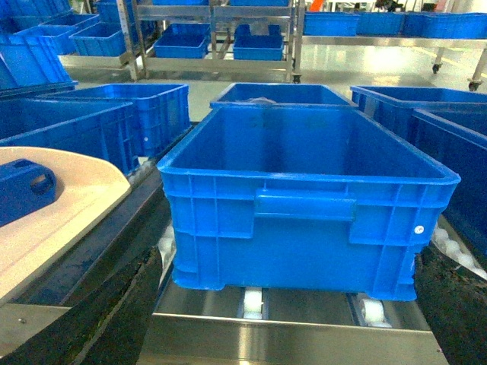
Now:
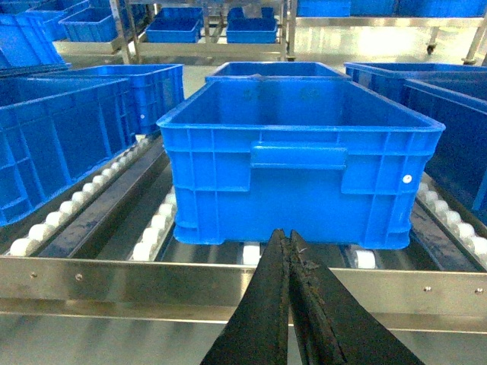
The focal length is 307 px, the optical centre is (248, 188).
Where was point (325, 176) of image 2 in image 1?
[332, 225]
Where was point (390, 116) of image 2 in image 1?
[400, 156]
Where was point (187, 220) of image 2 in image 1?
[186, 264]
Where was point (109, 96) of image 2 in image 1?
[112, 121]
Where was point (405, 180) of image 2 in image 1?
[416, 231]
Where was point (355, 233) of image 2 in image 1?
[363, 283]
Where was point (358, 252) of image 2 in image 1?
[366, 302]
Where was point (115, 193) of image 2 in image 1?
[113, 227]
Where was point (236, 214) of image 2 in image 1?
[237, 259]
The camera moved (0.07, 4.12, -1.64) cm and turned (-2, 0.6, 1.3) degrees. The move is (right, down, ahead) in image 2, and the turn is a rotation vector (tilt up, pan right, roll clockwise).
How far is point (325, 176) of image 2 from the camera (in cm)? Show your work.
In image 1: (332, 225)
Lens distortion: small
Corrected for the turn = (332, 225) rotated by (2, -0.6, -1.3) degrees = (329, 212)
Disparity in y = 212 − 176 = 36 px
Pixels from centre = 212 − 188 = 24 px
Depth = (focal length × move down − pixels from centre × move ahead) ÷ disparity = (307 × 4.12 − 24 × (-1.64)) ÷ 36 = (1264.84 − (-39.36)) ÷ 36 = 1304.2 ÷ 36 = 36.2 cm
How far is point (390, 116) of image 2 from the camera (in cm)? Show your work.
In image 1: (400, 156)
Lens distortion: small
Corrected for the turn = (400, 156) rotated by (2, -0.6, -1.3) degrees = (396, 142)
Disparity in y = 142 − 116 = 26 px
Pixels from centre = 142 − 188 = -46 px
Depth = (focal length × move down − pixels from centre × move ahead) ÷ disparity = (307 × 4.12 − (-46) × (-1.64)) ÷ 26 = (1264.84 − 75.44) ÷ 26 = 1189.4 ÷ 26 = 45.7 cm
